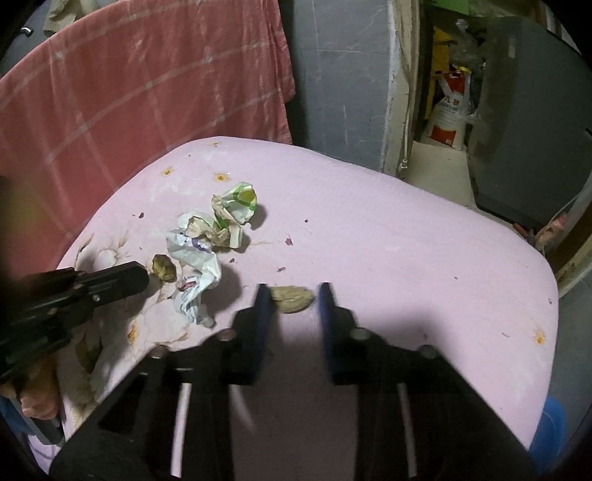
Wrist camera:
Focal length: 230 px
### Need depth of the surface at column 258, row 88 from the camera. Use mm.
359 mm

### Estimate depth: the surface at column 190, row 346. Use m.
0.103 m

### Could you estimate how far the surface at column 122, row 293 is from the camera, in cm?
10.8 cm

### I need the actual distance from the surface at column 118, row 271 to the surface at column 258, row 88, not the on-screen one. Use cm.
39.0 cm

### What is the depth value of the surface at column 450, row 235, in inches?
5.0 in

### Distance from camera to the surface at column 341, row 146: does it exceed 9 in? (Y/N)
Y

